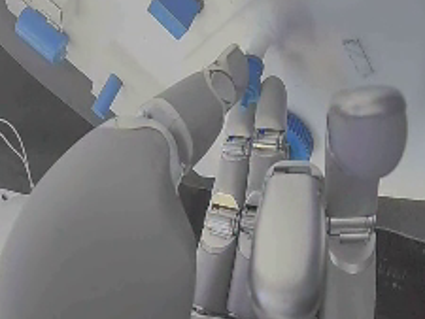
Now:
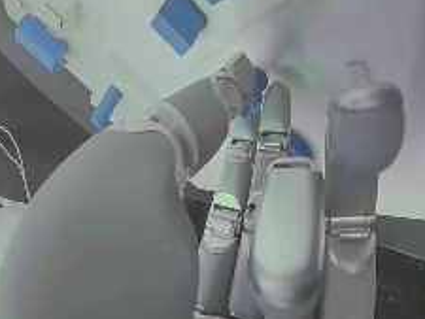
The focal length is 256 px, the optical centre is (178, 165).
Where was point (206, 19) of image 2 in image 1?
[202, 2]
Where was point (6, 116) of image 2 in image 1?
[9, 109]
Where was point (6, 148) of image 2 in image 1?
[10, 141]
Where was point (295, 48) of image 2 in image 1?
[291, 30]
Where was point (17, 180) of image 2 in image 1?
[21, 172]
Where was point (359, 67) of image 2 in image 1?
[355, 45]
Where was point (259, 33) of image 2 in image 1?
[254, 14]
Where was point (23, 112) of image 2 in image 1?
[26, 105]
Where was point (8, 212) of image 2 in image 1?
[13, 204]
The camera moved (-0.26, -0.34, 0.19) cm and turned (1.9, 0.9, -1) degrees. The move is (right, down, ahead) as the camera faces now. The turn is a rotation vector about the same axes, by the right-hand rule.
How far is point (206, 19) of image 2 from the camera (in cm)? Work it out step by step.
Same point in image 1: (202, 2)
Lens distortion: too large to triangulate
Depth ~ 12.5 cm
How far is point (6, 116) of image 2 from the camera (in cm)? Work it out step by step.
Same point in image 1: (9, 109)
Lens distortion: too large to triangulate
Depth ~ 105.8 cm
